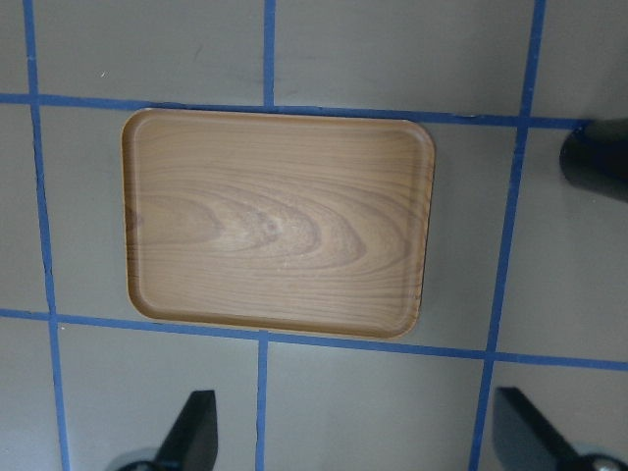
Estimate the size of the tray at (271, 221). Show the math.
Real size ≈ 31.0 cm
Opposite edges: (126, 216), (426, 230)
Size in pixels = √((426 - 126)² + (230 - 216)²) = 300 px
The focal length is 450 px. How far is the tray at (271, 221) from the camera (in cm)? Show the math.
Distance = focal length × real size / size in pixels = 450 × 31.0 / 300 = 46.5 cm
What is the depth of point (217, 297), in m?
0.489
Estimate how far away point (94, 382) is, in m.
0.528
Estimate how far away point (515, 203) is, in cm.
44.1
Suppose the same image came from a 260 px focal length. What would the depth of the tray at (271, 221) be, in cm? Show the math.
Distance = focal length × real size / size in pixels = 260 × 31.0 / 300 = 26.9 cm
